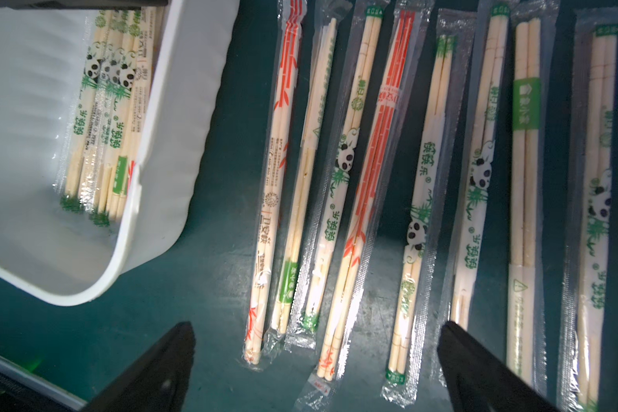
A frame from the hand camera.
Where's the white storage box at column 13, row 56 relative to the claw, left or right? left
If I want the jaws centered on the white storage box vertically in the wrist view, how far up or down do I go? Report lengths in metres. up by 0.085
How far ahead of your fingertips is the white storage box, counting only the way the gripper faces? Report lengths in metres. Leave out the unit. 0.168
